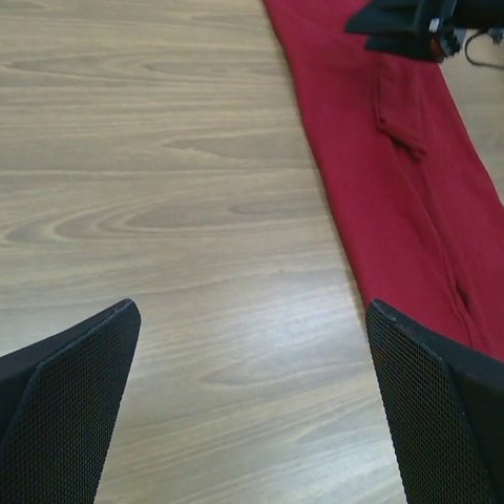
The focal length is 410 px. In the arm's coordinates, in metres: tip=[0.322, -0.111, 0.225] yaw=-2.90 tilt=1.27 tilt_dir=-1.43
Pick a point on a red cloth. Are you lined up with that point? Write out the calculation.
Red cloth: at (434, 246)
Going straight down, the gripper lands at: (181, 371)
Offset right in the picture: about 0.259 m
Offset up in the picture: about 0.136 m
Picture right, in the arm's axes = (cos(yaw), sin(yaw)) = (cos(-2.90), sin(-2.90)) = (-0.971, -0.239)
Picture up, in the arm's axes = (-sin(yaw), cos(yaw)) = (0.239, -0.971)
Move = offset right * picture right + offset up * picture up = 0.259 * (-0.971, -0.239) + 0.136 * (0.239, -0.971) = (-0.219, -0.194) m
New position = tip + move = (0.322, -0.111) + (-0.219, -0.194) = (0.103, -0.305) m
Length of the move = sqrt((-0.219)^2 + (-0.194)^2) = 0.293 m
Lined up (within 0.02 m)? 0.293 >= 0.02, so no
